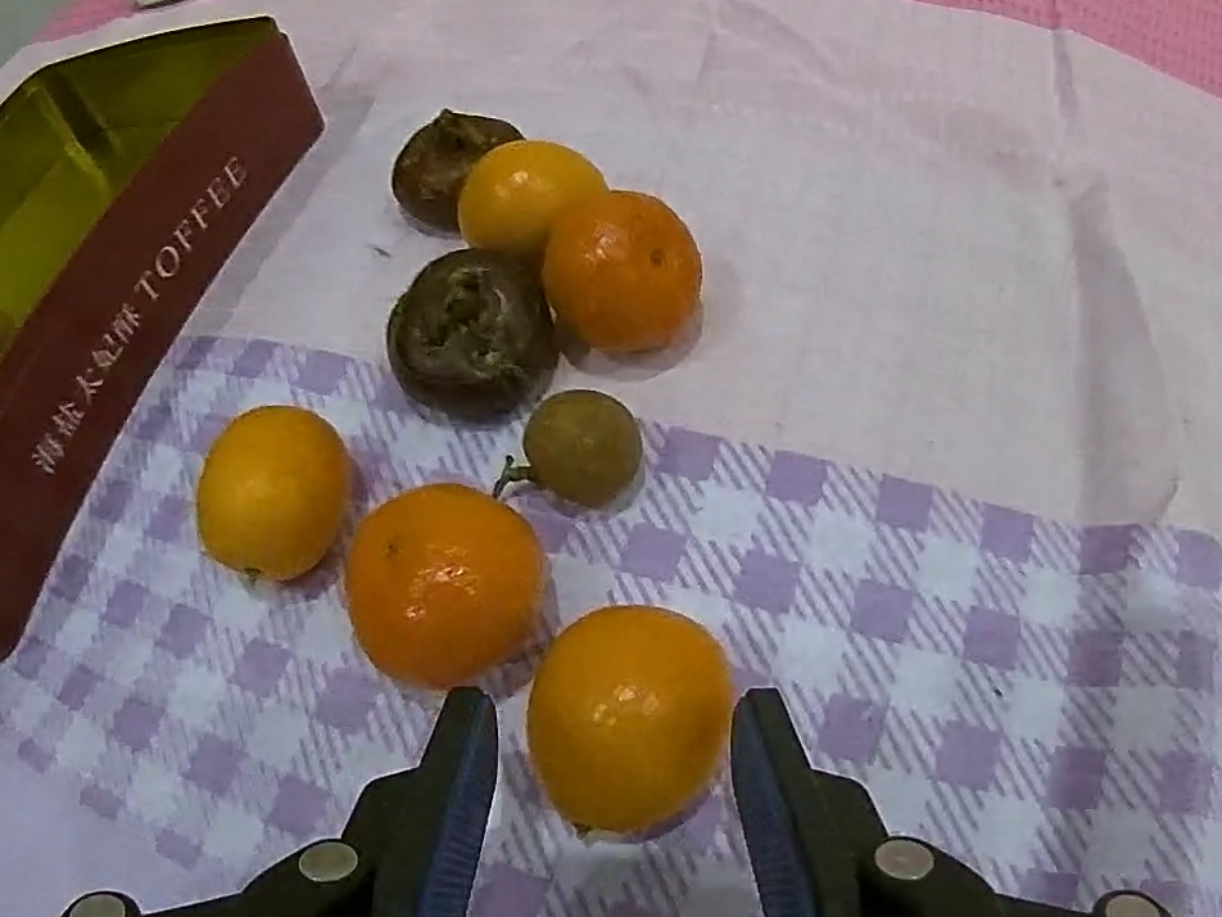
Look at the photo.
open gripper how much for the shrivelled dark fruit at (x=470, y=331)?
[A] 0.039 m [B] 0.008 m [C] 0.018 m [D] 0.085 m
[A]
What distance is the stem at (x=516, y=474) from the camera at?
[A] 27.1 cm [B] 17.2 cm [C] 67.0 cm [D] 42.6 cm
[B]
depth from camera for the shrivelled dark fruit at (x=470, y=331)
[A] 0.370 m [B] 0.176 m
[B]
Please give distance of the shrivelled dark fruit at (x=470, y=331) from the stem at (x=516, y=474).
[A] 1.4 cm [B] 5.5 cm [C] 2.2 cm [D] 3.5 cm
[D]
